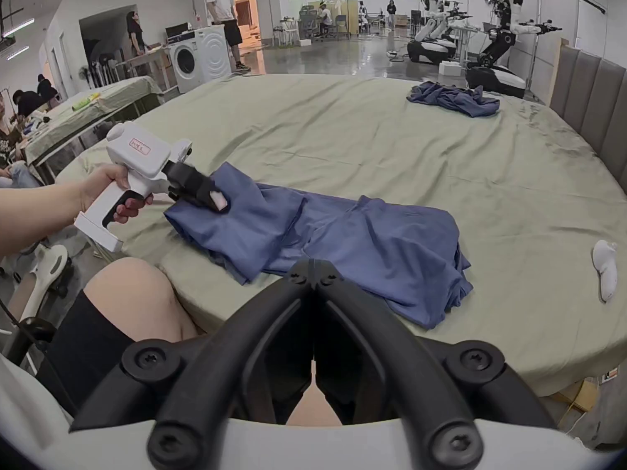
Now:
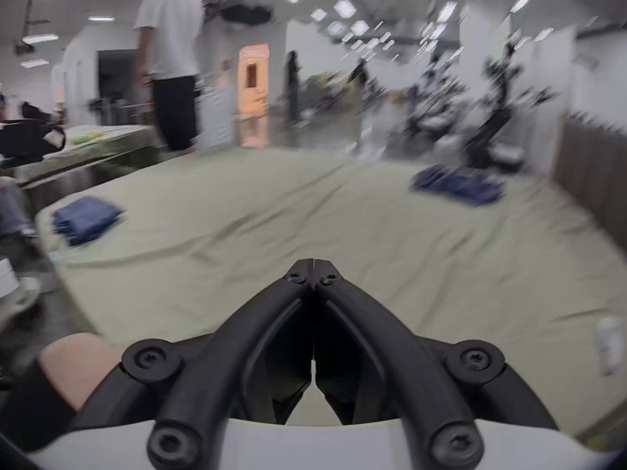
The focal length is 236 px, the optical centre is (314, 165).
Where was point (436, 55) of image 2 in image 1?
out of view
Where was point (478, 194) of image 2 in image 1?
[474, 107]
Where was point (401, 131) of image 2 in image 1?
[401, 57]
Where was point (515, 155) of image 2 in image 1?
[515, 84]
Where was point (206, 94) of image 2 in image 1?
[197, 36]
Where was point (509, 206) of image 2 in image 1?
[505, 121]
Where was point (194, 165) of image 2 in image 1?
[192, 99]
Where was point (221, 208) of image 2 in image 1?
[222, 130]
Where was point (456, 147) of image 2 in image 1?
[456, 72]
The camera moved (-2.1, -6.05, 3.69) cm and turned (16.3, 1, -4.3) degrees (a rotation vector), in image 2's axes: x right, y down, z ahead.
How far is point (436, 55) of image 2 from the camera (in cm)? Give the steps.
Same point in image 1: out of view, so can't triangulate
Depth ≈ 356.7 cm
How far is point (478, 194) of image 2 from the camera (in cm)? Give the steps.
Same point in image 1: (474, 107)
Lens distortion: too large to triangulate
Depth ≈ 70.6 cm
